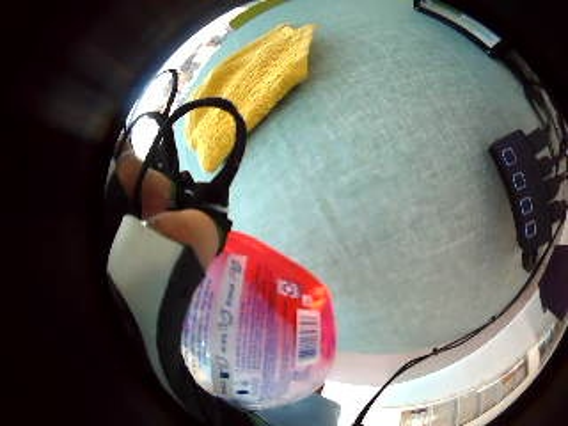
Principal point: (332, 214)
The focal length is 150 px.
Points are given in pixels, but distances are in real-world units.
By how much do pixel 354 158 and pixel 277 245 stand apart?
11.9 centimetres

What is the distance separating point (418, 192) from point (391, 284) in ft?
0.29

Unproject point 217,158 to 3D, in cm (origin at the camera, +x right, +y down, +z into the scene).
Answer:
(-13.6, -6.6, 12.7)

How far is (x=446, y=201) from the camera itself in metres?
0.09

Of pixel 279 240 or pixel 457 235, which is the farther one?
pixel 279 240

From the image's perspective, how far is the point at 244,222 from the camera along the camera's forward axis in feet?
0.53

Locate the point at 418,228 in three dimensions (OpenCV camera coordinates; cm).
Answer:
(6.5, 1.0, 9.9)

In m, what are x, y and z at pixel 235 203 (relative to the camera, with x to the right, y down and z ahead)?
(-0.124, -0.015, 0.157)

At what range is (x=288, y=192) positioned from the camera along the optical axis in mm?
125

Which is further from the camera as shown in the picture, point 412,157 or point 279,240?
point 279,240

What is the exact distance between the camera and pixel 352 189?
0.350ft

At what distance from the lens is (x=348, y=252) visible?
0.13 metres

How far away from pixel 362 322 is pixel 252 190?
0.20m

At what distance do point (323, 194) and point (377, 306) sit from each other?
12.8 cm

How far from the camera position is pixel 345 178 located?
0.347ft

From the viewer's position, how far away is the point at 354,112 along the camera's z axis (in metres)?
0.09

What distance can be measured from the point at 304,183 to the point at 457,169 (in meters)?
0.12

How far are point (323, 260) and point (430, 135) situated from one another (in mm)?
139

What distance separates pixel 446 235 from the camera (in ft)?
0.30

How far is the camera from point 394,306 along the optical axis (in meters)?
0.12
